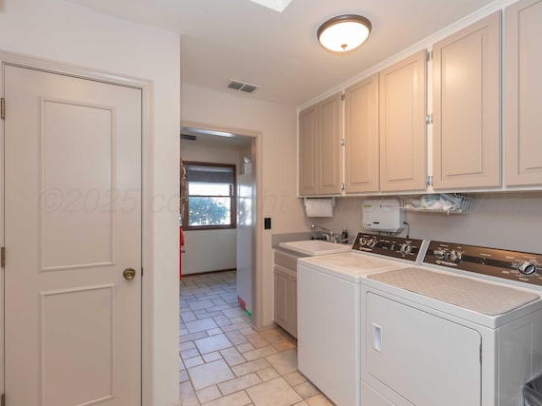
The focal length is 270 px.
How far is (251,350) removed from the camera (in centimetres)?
254

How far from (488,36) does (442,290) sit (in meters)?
1.42

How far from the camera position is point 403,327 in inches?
54.5

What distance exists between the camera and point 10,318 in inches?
58.1

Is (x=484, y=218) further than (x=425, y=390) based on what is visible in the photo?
Yes

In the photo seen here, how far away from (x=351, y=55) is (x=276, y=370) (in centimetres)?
258

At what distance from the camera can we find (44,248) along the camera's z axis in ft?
5.07

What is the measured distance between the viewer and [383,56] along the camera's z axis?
6.58ft

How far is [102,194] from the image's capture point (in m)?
1.67

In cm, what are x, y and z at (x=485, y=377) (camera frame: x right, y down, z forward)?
(88, 71, 107)

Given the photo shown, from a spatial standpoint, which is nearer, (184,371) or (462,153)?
(462,153)

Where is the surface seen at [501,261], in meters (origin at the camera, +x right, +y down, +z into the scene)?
(1.31, 0.34, 1.48)

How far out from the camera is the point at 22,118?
1.49 m

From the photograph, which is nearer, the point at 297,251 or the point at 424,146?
the point at 424,146

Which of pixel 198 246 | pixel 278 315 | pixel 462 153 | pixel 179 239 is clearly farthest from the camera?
pixel 198 246

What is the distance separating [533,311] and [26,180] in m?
2.64

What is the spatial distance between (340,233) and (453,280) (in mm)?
1451

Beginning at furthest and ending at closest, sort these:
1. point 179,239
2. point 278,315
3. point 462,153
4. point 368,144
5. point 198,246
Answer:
point 198,246 → point 278,315 → point 368,144 → point 179,239 → point 462,153

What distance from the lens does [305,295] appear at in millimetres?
2089

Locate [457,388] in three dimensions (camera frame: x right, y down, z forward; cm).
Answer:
(83, 82, 116)

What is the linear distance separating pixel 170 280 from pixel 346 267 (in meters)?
1.20

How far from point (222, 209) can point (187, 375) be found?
11.7 feet

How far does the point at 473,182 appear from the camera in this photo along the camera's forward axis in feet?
4.96
